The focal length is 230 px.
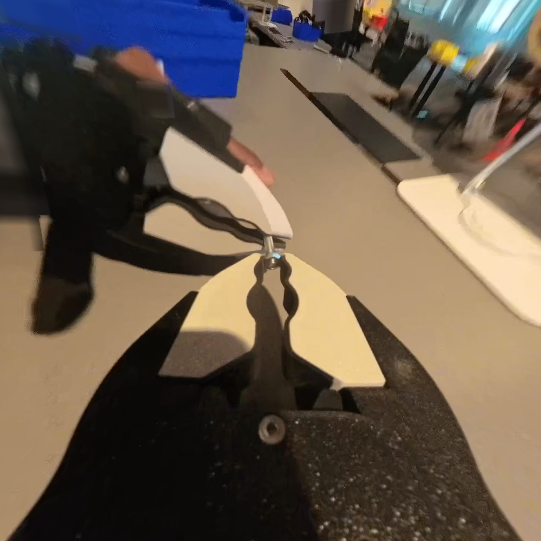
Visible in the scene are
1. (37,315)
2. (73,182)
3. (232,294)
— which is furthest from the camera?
(37,315)

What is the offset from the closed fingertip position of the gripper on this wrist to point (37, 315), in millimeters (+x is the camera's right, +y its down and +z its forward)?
(-159, 41, 13)

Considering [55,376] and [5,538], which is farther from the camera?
[55,376]

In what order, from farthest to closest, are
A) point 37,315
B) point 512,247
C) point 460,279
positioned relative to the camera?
point 512,247, point 460,279, point 37,315

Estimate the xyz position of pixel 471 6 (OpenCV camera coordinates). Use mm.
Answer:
(4053, -5332, 4576)

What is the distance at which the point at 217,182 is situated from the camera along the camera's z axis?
0.411 ft

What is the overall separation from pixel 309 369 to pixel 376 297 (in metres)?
0.169

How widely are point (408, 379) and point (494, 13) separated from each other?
8038 millimetres

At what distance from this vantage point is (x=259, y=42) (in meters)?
2.845

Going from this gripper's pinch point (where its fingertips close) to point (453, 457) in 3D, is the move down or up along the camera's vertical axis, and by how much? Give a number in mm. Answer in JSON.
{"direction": "down", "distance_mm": 50}

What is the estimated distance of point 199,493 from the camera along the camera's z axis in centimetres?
4.0

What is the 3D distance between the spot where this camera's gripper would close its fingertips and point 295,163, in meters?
0.223

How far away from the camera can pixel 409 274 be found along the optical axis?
0.233 m

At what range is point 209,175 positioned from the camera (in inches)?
4.85

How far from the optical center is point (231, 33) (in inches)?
12.41

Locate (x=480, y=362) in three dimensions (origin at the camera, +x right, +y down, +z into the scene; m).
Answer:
(0.175, 0.077, 0.190)

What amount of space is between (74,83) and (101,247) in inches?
5.05

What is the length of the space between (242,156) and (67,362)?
0.170 m

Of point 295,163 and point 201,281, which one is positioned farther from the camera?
point 295,163

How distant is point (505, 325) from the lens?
0.216 m

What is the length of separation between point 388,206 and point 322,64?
0.567 meters

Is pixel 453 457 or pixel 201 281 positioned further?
pixel 201 281

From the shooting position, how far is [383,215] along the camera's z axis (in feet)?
0.922

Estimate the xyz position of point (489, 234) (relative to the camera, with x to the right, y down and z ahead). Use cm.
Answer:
(26.8, -4.4, 27.8)

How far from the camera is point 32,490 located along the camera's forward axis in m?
0.112

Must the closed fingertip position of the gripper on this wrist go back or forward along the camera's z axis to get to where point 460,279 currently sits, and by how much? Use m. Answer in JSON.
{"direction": "forward", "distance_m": 0.097}

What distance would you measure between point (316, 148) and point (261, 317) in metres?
0.288
